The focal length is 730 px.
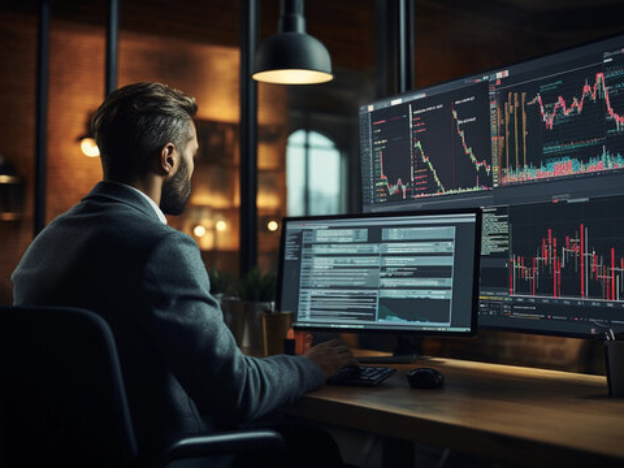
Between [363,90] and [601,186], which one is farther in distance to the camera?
[363,90]

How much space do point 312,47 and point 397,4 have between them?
0.70m

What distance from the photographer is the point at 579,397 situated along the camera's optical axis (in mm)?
1537

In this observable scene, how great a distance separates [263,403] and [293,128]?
14.4 ft

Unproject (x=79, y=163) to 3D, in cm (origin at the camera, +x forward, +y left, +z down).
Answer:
(656, 206, -63)

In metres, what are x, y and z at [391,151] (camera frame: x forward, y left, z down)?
(2.46, -0.27, -0.28)

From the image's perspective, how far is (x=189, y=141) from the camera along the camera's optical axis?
5.82 ft

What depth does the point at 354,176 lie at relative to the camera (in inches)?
119

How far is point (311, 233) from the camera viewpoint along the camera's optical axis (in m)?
2.30

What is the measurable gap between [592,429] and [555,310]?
72 cm

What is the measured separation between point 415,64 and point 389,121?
2.19 feet

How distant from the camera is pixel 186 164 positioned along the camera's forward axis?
179cm

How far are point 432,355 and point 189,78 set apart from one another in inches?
189

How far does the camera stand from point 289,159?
5.77 metres

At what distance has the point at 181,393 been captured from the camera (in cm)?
141

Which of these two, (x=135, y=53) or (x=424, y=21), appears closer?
(x=424, y=21)

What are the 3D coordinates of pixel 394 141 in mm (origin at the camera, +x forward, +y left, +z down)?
(2448, -279, -315)

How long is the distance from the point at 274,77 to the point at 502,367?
1327 mm

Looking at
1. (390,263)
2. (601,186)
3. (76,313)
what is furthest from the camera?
(390,263)

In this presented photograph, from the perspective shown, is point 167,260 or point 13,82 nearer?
point 167,260

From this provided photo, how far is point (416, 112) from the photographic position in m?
2.36

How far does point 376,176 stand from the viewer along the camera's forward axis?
2535mm

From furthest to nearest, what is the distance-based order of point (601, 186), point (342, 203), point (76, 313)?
point (342, 203), point (601, 186), point (76, 313)
